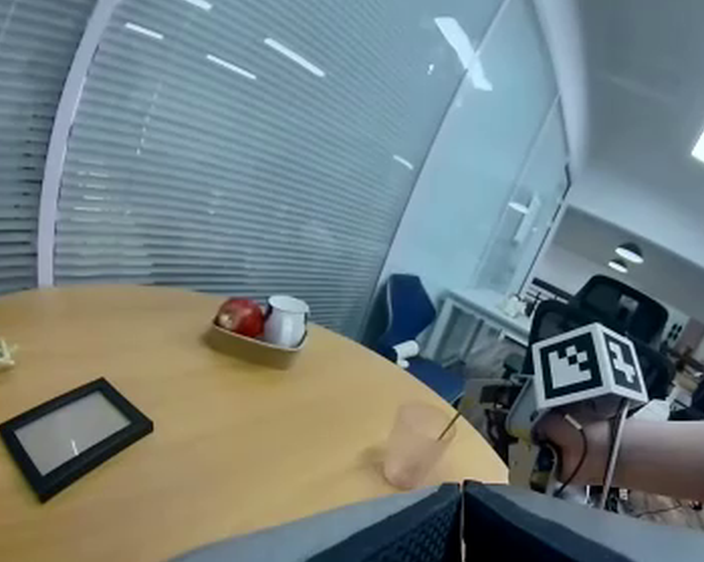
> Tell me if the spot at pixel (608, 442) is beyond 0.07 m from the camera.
yes
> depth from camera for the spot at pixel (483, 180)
162.2 cm
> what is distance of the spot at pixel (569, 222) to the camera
391.9 cm
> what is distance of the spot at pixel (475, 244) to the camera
191.1 cm
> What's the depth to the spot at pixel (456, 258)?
180.5 cm
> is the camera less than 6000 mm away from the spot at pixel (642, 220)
yes
